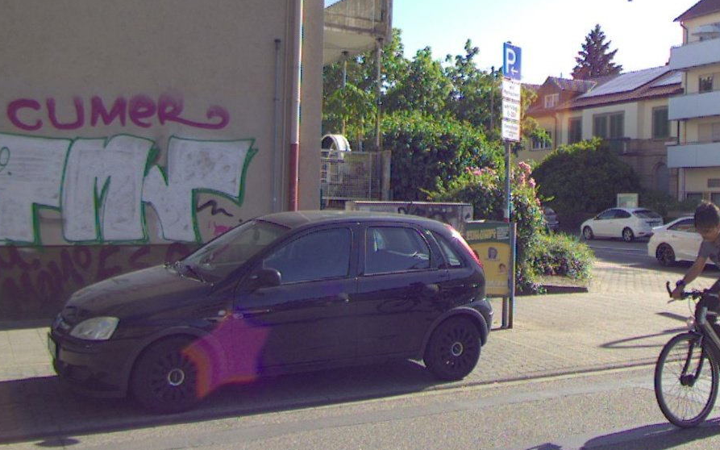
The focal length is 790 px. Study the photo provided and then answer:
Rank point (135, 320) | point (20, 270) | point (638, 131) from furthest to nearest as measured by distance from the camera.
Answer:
point (638, 131), point (20, 270), point (135, 320)

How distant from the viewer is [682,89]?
4350cm

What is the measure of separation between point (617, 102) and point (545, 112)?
26.2ft

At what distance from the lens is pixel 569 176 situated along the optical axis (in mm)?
43276

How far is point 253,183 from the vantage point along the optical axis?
1082 cm

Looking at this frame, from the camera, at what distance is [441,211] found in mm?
11683

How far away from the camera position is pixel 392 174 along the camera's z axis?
44.7 feet

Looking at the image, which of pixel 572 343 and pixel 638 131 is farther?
pixel 638 131

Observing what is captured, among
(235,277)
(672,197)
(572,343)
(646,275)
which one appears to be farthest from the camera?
(672,197)

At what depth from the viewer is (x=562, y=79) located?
187 ft

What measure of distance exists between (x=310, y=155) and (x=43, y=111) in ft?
11.1

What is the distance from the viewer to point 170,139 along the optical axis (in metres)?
10.3

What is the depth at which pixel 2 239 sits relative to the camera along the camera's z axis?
31.4 ft

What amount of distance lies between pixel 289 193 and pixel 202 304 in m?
5.05

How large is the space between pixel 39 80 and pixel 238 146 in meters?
2.49

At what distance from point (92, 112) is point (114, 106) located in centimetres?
27

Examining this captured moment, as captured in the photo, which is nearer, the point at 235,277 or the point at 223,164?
the point at 235,277

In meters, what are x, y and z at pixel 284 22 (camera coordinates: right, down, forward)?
(-1.02, -2.66, 10.89)

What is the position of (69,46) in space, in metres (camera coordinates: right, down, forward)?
(-3.45, -2.06, 9.75)

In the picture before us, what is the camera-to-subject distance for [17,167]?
9.59 meters

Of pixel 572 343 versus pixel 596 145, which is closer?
pixel 572 343

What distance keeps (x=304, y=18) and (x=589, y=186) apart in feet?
113

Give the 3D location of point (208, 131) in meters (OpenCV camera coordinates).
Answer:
(-1.96, -1.18, 10.52)
